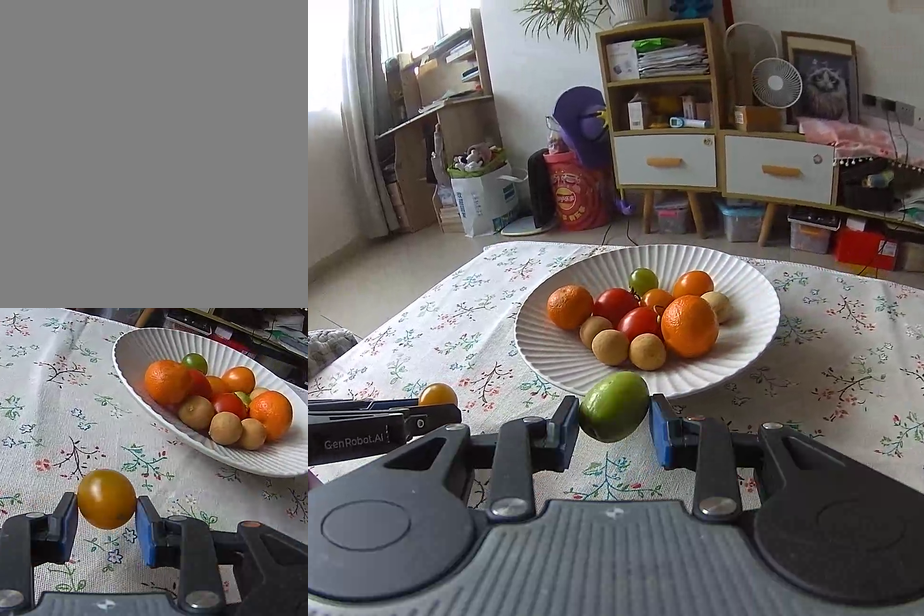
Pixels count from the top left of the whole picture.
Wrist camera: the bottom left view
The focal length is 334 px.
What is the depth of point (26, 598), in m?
0.062
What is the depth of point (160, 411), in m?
0.239
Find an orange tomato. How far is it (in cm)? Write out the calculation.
Position in the image: (107, 498)
Endpoints: (106, 468), (106, 529)
Size in pixels = 529 - 468 = 61 px
Actual size ~ 2.8 cm
Depth = focal length * actual size / size in pixels = 334 * 2.8 / 61 = 15.3 cm
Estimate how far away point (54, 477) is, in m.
0.204
